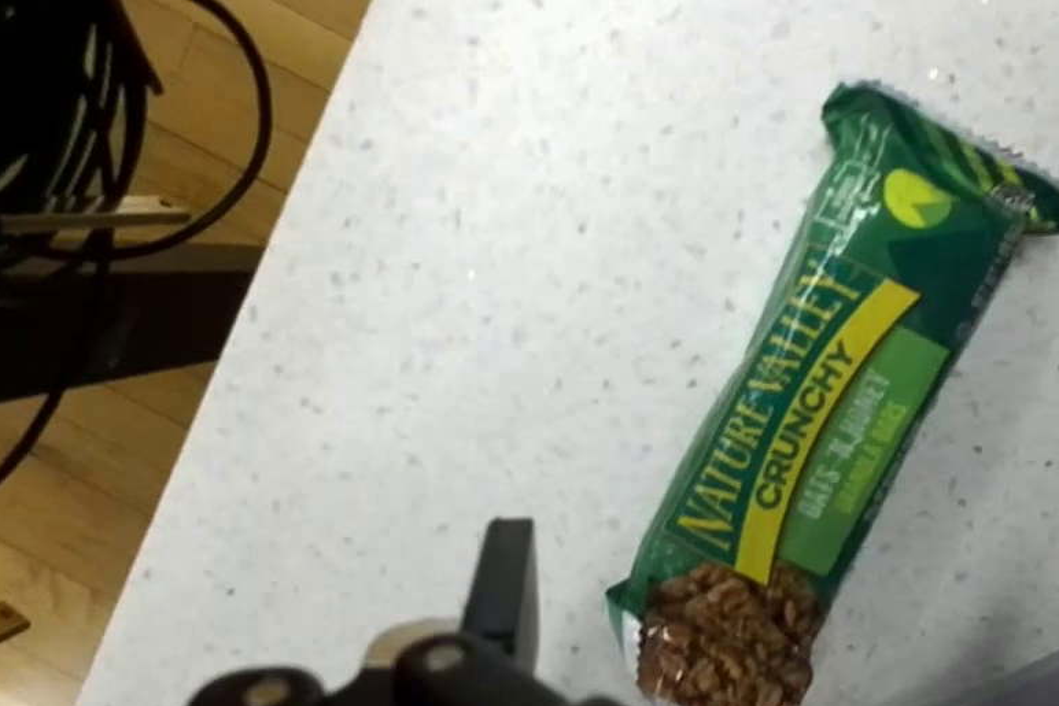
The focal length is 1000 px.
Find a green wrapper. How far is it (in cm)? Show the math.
Location: (929, 204)
Edge pixels: (660, 698), (964, 138)
Apparent size = sqrt((964 - 660)^2 + (698 - 138)^2) = 637 px
Actual size ≈ 13.2 cm
Depth = focal length * actual size / apparent size = 1000 * 13.2 / 637 = 20.7 cm
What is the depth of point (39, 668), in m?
1.23
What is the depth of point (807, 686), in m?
0.22
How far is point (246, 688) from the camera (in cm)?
10.7
